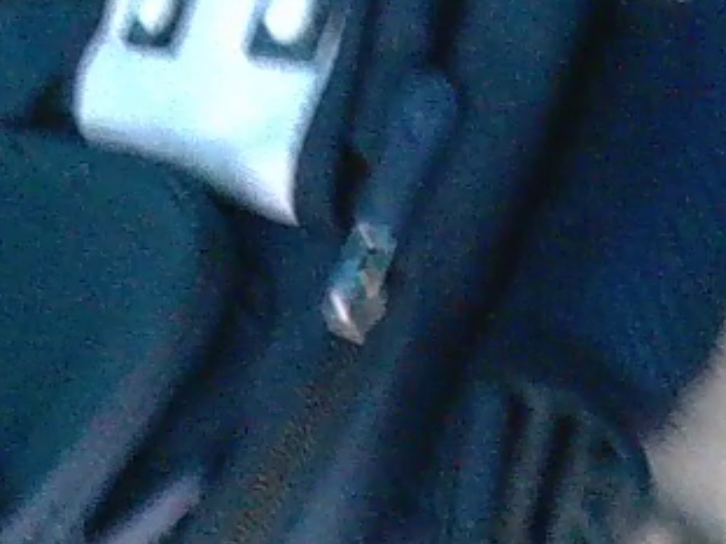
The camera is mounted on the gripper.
At what distance from the camera does point (451, 124) appear in centimetres? Just the number.
16.4

Calculate the distance from point (451, 124) to point (612, 110). In centimetres, please. Just the number.
2.8

Compare the depth of point (131, 440) and point (580, 374). Which is farther?
point (131, 440)

In this image, which is closer: point (309, 540) or point (120, 227)?
point (309, 540)

Under 20 cm from the camera, point (612, 110)? Write 1 for yes and 0 for no.
1

